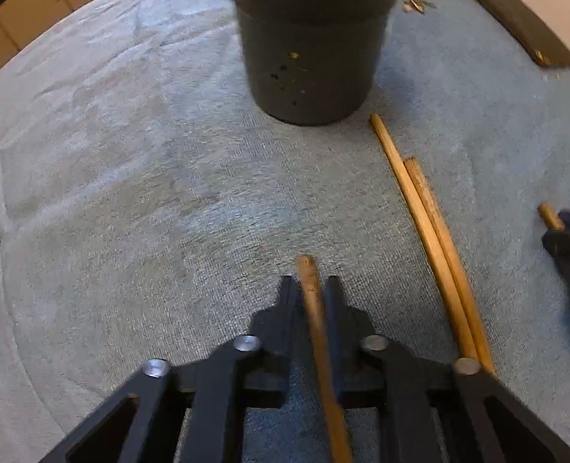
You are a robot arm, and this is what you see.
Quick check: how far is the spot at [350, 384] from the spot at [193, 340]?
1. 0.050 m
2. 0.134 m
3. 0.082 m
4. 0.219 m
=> 3
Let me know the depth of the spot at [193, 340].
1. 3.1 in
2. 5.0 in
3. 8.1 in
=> 2
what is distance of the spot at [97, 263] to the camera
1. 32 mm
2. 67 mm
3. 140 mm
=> 3
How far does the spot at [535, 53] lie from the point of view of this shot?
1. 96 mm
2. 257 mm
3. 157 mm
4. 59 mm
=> 3
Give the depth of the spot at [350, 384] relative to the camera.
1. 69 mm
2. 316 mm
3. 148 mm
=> 1
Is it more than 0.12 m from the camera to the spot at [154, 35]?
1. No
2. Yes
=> 2
